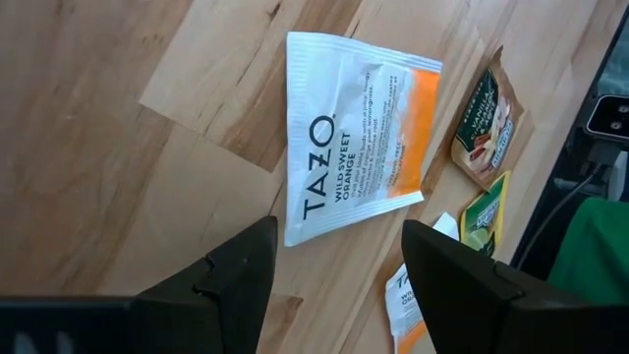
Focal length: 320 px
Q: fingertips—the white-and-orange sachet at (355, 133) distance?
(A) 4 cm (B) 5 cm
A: A
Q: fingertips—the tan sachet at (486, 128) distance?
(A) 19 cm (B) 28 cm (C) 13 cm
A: C
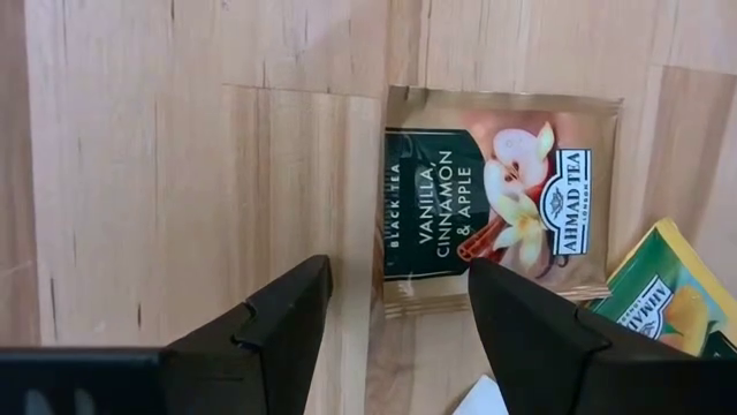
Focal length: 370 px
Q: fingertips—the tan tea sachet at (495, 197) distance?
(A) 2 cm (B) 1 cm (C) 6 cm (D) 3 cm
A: D
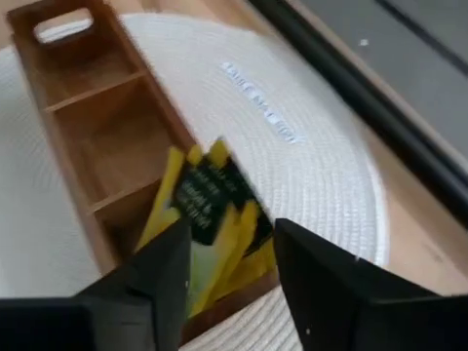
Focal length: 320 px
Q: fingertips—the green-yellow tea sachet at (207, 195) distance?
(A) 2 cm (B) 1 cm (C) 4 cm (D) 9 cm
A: C
